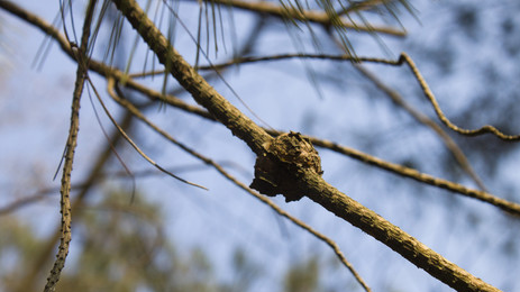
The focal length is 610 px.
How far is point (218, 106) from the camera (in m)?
0.312
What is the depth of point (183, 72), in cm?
31.9
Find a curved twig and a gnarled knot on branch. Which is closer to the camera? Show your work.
Curved twig: at (495, 129), depth ~ 37.2 cm
Gnarled knot on branch: at (284, 165), depth ~ 30.7 cm
Compare the depths: 30.7 < 37.2
Answer: gnarled knot on branch
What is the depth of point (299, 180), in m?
0.305
